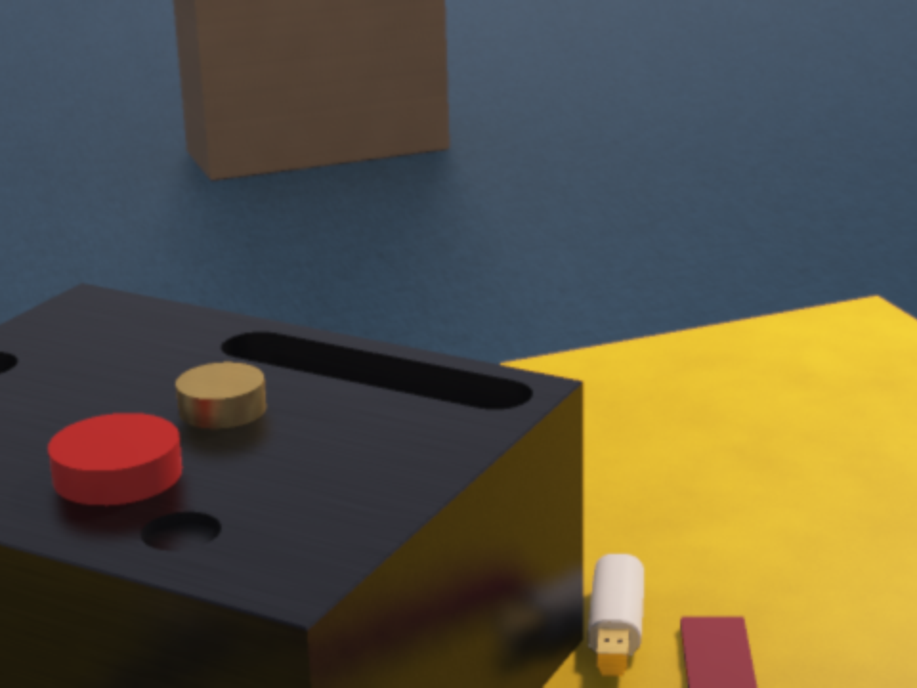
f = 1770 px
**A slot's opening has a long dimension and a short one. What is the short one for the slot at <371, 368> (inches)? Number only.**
0.7

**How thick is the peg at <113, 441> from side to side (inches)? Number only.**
1.2

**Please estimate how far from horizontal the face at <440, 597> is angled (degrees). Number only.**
90

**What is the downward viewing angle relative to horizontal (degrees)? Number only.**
23

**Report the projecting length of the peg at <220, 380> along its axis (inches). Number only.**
0.3

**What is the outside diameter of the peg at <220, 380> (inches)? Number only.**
0.9

